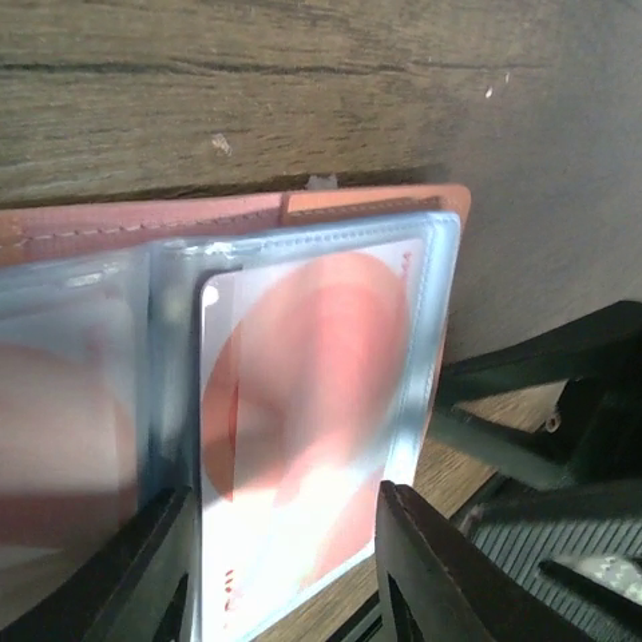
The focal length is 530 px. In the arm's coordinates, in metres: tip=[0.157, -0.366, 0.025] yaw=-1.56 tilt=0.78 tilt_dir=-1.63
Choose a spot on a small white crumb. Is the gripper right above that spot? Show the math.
Small white crumb: at (220, 141)
Where the gripper would land: (256, 492)
Gap right in the picture ≈ 0.005 m, ignoring height (the point only appears left of the landing spot because of the viewpoint)
Gap up in the picture ≈ 0.063 m
Picture right, in the arm's axes = (cos(yaw), sin(yaw)) = (cos(-1.56), sin(-1.56)) = (0.011, -1.000)
Picture up, in the arm's axes = (-sin(yaw), cos(yaw)) = (1.000, 0.011)
Move = gap right × picture right + gap up × picture up = 0.005 × (0.011, -1.000) + 0.063 × (1.000, 0.011) = (0.063, -0.004) m
Goal = tip + move = (0.157, -0.366) + (0.063, -0.004) = (0.220, -0.370) m
Distance to move = √(0.063² + (-0.004)²) = 0.063 m
Lined up (within 0.02 m)? 0.063 ≥ 0.02, so no
